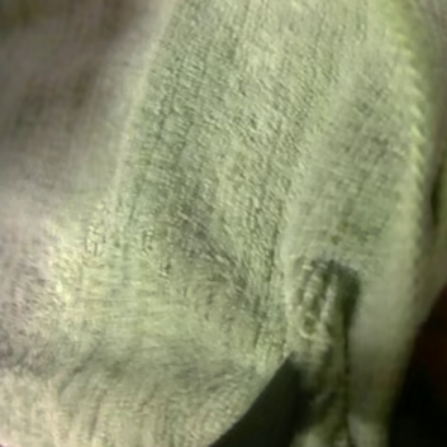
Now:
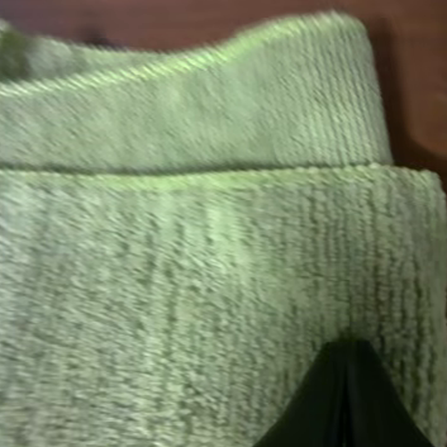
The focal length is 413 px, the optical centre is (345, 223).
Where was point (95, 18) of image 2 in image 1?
out of view
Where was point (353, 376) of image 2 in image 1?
on the gripper
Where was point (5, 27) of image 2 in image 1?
out of view
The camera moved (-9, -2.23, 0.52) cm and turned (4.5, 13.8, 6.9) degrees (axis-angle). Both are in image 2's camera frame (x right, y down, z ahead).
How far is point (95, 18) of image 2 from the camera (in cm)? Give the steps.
Same point in image 1: out of view, so can't triangulate
Depth by eye: about 14.5 cm
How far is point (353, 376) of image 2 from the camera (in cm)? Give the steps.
Same point in image 1: it moves with the camera, so can't triangulate
Depth by eye: about 7.5 cm
